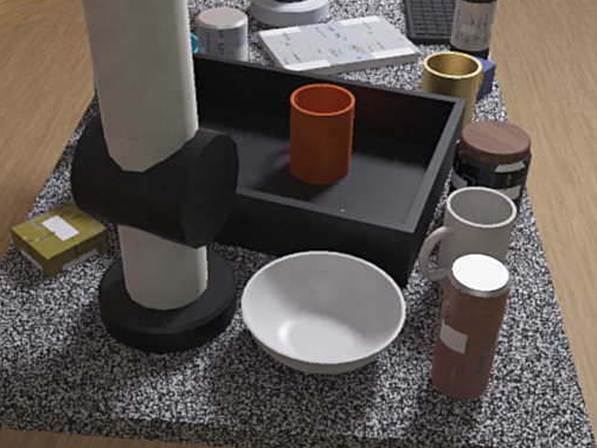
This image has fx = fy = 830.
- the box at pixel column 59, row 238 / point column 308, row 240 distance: 27.3 centimeters.
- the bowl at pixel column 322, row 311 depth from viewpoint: 85.2 centimeters.
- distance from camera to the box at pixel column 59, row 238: 90.0 centimeters.
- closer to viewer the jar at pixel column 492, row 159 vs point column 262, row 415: Point column 262, row 415.
